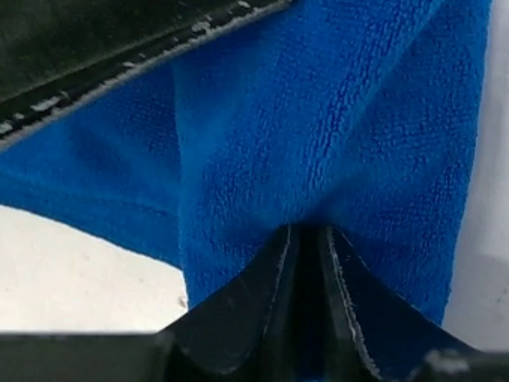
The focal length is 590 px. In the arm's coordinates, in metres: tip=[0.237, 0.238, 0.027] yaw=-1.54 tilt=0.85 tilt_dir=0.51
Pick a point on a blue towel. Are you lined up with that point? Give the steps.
Blue towel: pixel (332, 112)
Where the gripper would land, going straight down: (341, 221)
Error right in the image ≈ 0.014 m
Error up in the image ≈ 0.033 m
Image right, in the arm's axes = (cos(yaw), sin(yaw)) = (cos(-1.54), sin(-1.54)) = (0.031, -1.000)
Image up, in the arm's axes = (-sin(yaw), cos(yaw)) = (1.000, 0.031)
Move = error right · image right + error up · image up = 0.014 · (0.031, -1.000) + 0.033 · (1.000, 0.031) = (0.033, -0.013) m
New position = tip + move = (0.237, 0.238) + (0.033, -0.013) = (0.270, 0.225) m
Distance to move = √(0.033² + (-0.013)²) = 0.035 m
Lined up (within 0.02 m)? 0.035 ≥ 0.02, so no
